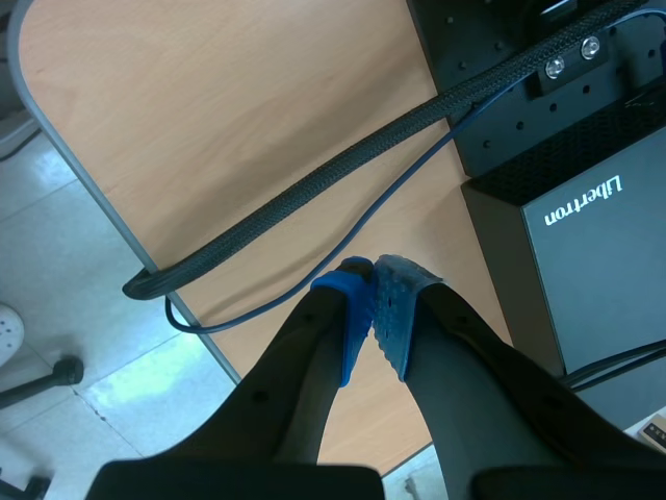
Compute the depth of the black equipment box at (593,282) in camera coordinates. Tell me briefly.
Roughly 290 mm.
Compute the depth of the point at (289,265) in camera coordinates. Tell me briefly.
Roughly 314 mm.
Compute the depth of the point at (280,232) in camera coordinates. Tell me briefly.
Roughly 303 mm.
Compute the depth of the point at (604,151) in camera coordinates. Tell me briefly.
Roughly 269 mm.
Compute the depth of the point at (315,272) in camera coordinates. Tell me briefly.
Roughly 316 mm.
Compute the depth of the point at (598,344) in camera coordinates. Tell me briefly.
Roughly 311 mm.
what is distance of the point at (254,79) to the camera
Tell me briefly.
Approximately 264 mm.
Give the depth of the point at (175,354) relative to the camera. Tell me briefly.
Its depth is about 1083 mm.
